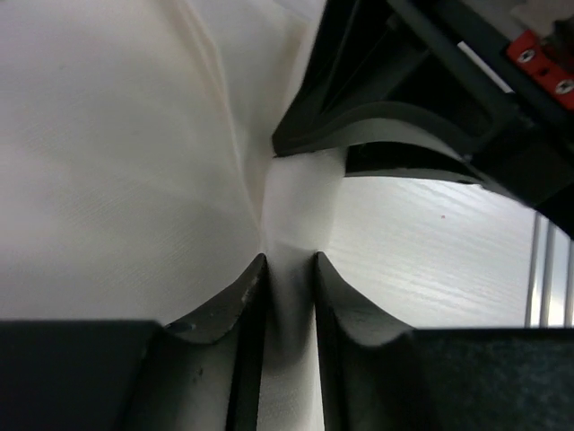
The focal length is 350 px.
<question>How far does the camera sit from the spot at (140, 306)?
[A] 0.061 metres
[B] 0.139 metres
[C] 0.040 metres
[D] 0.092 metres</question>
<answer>B</answer>
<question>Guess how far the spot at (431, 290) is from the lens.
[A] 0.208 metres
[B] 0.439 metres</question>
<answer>A</answer>
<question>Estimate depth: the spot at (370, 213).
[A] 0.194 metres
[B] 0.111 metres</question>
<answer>A</answer>
